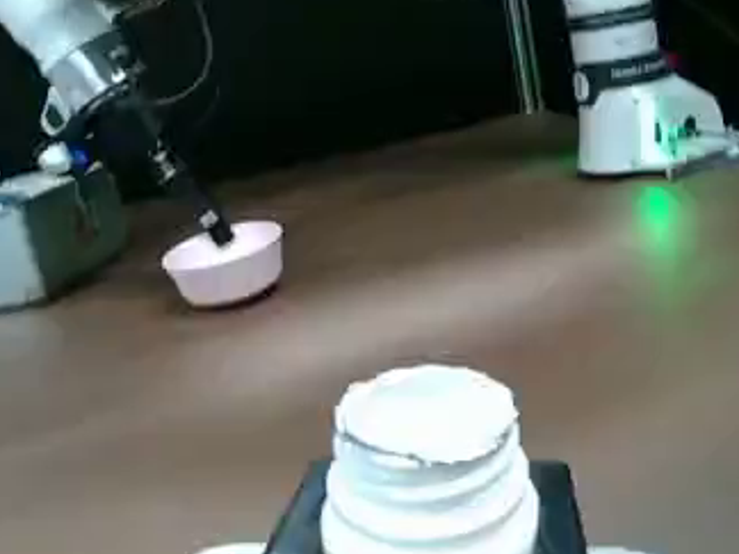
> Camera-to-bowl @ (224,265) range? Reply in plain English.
88.8 centimetres or so.
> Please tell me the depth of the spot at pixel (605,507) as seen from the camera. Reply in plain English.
About 44.3 centimetres.
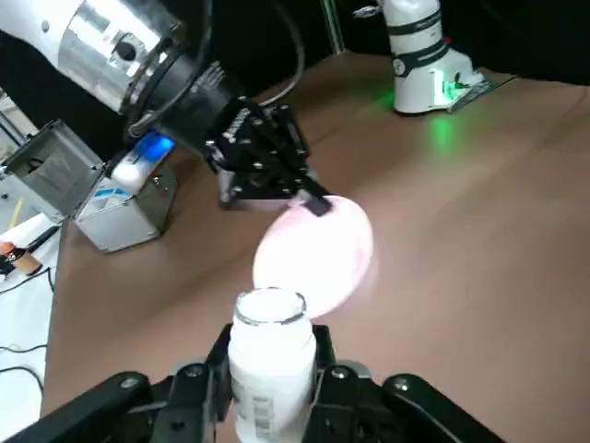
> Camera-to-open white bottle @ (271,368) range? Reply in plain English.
12.1 centimetres or so.
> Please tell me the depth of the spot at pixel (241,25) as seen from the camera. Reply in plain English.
About 125.4 centimetres.
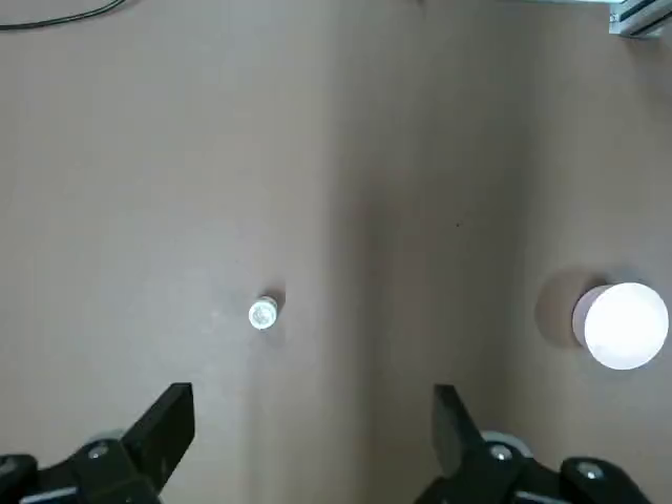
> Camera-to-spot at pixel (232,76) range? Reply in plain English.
52.3 centimetres or so.
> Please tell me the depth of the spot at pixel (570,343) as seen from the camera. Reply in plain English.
About 59.0 centimetres.
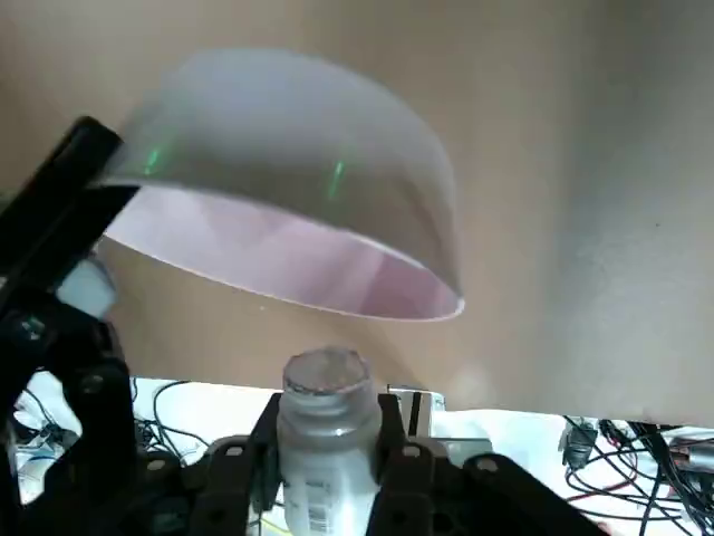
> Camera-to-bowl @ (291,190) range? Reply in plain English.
9.4 centimetres or so.
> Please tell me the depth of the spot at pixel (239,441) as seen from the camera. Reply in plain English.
About 11.3 centimetres.
